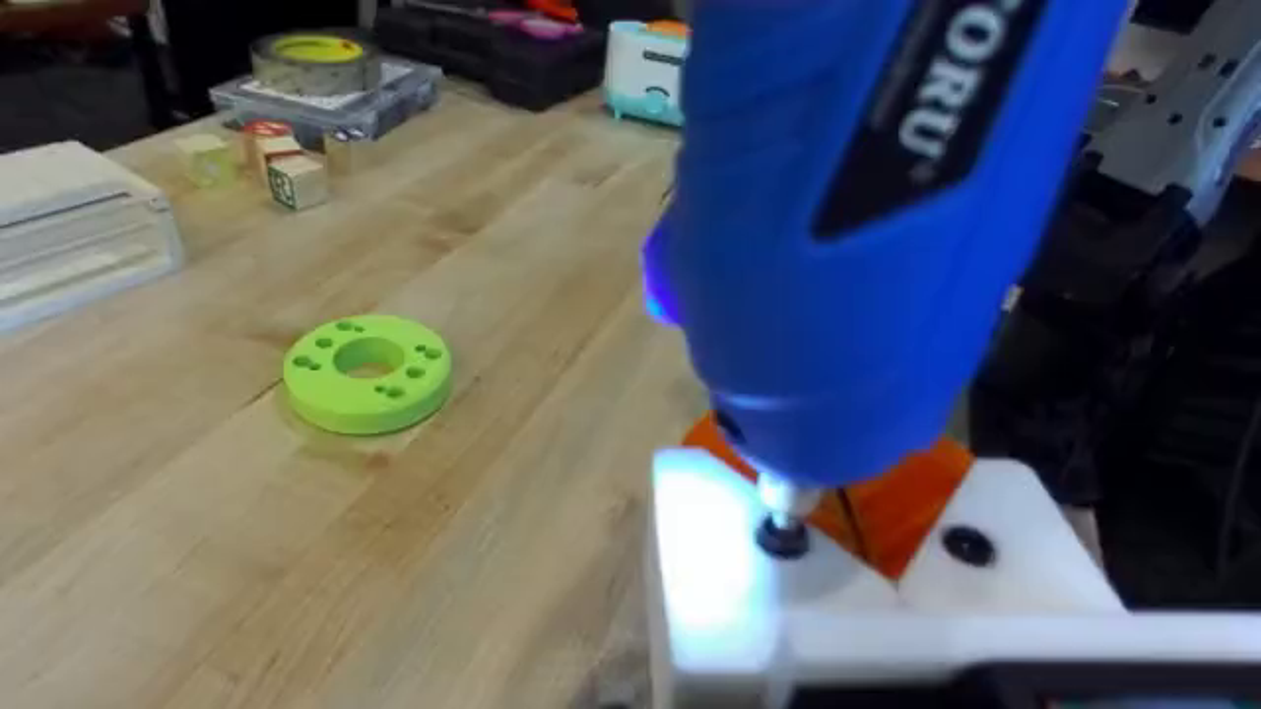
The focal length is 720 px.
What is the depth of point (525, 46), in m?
0.770
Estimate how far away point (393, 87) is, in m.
0.703
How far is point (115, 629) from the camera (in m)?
0.281
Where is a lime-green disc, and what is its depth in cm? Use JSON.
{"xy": [369, 363], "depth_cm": 41.7}
